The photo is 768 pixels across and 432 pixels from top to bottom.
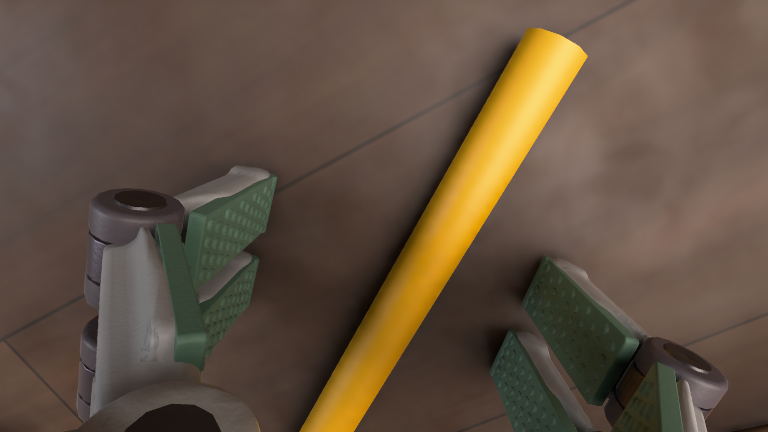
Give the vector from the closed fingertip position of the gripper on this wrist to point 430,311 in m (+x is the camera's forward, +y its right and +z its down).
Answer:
(0.012, 0.014, 0.010)

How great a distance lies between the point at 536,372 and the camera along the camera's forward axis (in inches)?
4.61

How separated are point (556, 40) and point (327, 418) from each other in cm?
13.7

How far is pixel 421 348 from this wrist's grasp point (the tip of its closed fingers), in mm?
32

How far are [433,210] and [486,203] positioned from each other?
15 mm

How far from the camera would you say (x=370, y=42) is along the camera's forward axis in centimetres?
11.2

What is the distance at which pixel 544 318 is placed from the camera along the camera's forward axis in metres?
0.120

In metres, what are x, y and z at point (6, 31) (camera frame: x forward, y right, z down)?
(0.113, -0.112, -0.055)

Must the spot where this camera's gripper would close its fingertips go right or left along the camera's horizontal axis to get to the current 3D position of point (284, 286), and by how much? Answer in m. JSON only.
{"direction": "left", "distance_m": 0.038}

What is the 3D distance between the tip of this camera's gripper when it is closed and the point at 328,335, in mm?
35

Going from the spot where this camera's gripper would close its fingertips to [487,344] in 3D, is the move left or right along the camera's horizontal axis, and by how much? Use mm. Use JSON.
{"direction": "right", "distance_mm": 36}

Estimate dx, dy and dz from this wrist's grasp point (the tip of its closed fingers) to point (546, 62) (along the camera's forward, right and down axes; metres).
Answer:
(-0.030, 0.039, -0.064)

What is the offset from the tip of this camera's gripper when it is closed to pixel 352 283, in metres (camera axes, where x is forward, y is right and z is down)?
(0.010, -0.014, -0.001)

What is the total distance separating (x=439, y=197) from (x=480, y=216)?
1.3 centimetres

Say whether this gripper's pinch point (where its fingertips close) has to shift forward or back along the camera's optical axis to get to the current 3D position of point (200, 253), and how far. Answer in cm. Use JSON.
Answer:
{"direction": "back", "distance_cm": 4.4}

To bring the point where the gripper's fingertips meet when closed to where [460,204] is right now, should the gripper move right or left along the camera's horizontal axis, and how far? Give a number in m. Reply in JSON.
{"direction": "right", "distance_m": 0.019}

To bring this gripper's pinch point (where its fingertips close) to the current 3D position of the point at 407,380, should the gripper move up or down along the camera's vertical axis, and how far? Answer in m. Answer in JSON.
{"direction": "down", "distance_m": 0.039}

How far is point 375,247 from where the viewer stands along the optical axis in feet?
0.432

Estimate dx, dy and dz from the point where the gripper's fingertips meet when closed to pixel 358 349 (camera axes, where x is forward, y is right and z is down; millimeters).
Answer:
(0, -11, 19)

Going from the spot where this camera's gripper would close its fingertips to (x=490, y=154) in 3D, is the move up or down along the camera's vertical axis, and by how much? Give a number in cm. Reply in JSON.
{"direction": "up", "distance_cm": 4.2}
